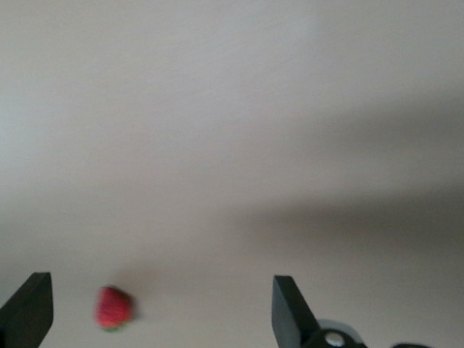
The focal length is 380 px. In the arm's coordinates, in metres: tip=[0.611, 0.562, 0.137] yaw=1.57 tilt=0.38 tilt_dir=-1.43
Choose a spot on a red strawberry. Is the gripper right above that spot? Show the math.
Red strawberry: at (115, 304)
Going straight down, the gripper lands at: (237, 197)
Error right in the picture ~ -0.109 m
Error up in the picture ~ -0.109 m
Picture right, in the arm's axes = (cos(yaw), sin(yaw)) = (cos(1.57), sin(1.57)) = (0.001, 1.000)
Picture up, in the arm's axes = (-sin(yaw), cos(yaw)) = (-1.000, 0.001)
Move = error right * picture right + error up * picture up = -0.109 * (0.001, 1.000) + (-0.109) * (-1.000, 0.001) = (0.109, -0.109) m
New position = tip + move = (0.611, 0.562) + (0.109, -0.109) = (0.720, 0.453) m
Distance to move = sqrt(0.109**2 + (-0.109)**2) = 0.154 m
Lined up (within 0.02 m)? 0.154 >= 0.02, so no
